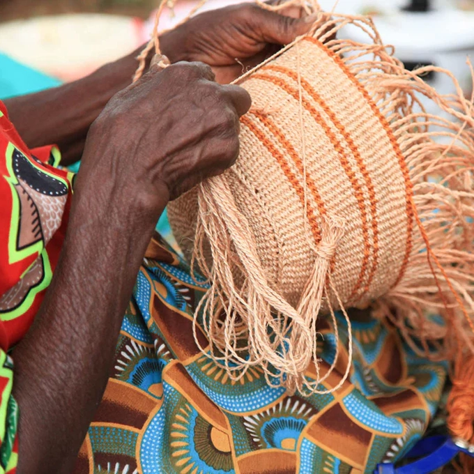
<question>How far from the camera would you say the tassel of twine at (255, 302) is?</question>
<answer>Its depth is about 59.5 cm.</answer>
